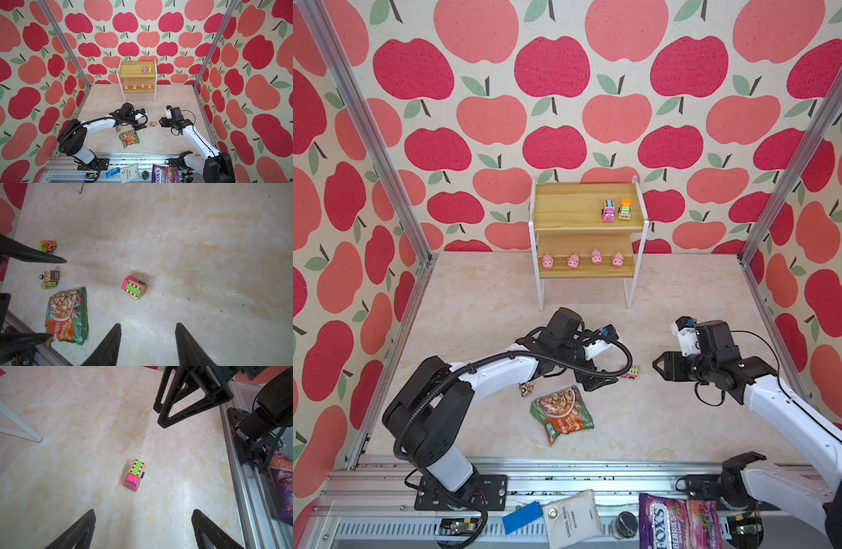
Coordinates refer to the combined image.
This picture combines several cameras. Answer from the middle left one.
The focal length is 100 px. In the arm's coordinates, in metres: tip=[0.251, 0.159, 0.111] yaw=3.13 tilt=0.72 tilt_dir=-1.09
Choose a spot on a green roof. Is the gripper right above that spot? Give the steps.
Green roof: pixel (134, 287)
Where the gripper would land: (167, 307)
Offset right in the picture ≈ -0.051 m
Offset up in the picture ≈ 0.033 m
Picture right, in the arm's axes = (cos(yaw), sin(yaw)) = (cos(3.13), sin(3.13)) = (-1.000, 0.012)
Picture up, in the arm's axes = (-sin(yaw), cos(yaw)) = (-0.012, -1.000)
Move = offset right × picture right + offset up × picture up = -0.051 × (-1.000, 0.012) + 0.033 × (-0.012, -1.000) = (0.051, -0.034) m
New position = tip + move = (0.251, 0.159) + (0.051, -0.034) = (0.302, 0.125) m
Length of the move = √(0.051² + (-0.034)²) = 0.061 m
Lined up (within 0.02 m)? 0.061 ≥ 0.02, so no
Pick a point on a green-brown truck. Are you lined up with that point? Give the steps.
Green-brown truck: pixel (49, 279)
Where the gripper would land: (167, 307)
Offset right in the picture ≈ -0.327 m
Offset up in the picture ≈ 0.054 m
Picture right, in the arm's axes = (cos(yaw), sin(yaw)) = (cos(3.13), sin(3.13)) = (-1.000, 0.012)
Picture up, in the arm's axes = (-sin(yaw), cos(yaw)) = (-0.012, -1.000)
Move = offset right × picture right + offset up × picture up = -0.327 × (-1.000, 0.012) + 0.054 × (-0.012, -1.000) = (0.326, -0.058) m
New position = tip + move = (0.251, 0.159) + (0.326, -0.058) = (0.577, 0.101) m
Length of the move = √(0.326² + (-0.058)²) = 0.331 m
Lined up (within 0.02 m)? 0.331 ≥ 0.02, so no
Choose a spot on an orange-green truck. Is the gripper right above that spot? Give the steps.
Orange-green truck: pixel (47, 246)
Where the gripper would land: (167, 307)
Offset right in the picture ≈ -0.369 m
Offset up in the picture ≈ 0.154 m
Picture right, in the arm's axes = (cos(yaw), sin(yaw)) = (cos(3.13), sin(3.13)) = (-1.000, 0.012)
Picture up, in the arm's axes = (-sin(yaw), cos(yaw)) = (-0.012, -1.000)
Move = offset right × picture right + offset up × picture up = -0.369 × (-1.000, 0.012) + 0.154 × (-0.012, -1.000) = (0.367, -0.158) m
New position = tip + move = (0.251, 0.159) + (0.367, -0.158) = (0.618, 0.001) m
Length of the move = √(0.367² + (-0.158)²) = 0.400 m
Lined up (within 0.02 m)? 0.400 ≥ 0.02, so no
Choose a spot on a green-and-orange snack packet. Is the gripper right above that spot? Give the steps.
Green-and-orange snack packet: pixel (66, 317)
Where the gripper would land: (167, 307)
Offset right in the picture ≈ -0.258 m
Offset up in the picture ≈ -0.038 m
Picture right, in the arm's axes = (cos(yaw), sin(yaw)) = (cos(3.13), sin(3.13)) = (-1.000, 0.012)
Picture up, in the arm's axes = (-sin(yaw), cos(yaw)) = (-0.012, -1.000)
Move = offset right × picture right + offset up × picture up = -0.258 × (-1.000, 0.012) + (-0.038) × (-0.012, -1.000) = (0.258, 0.035) m
New position = tip + move = (0.251, 0.159) + (0.258, 0.035) = (0.509, 0.194) m
Length of the move = √(0.258² + 0.035²) = 0.260 m
Lined up (within 0.02 m)? 0.260 ≥ 0.02, so no
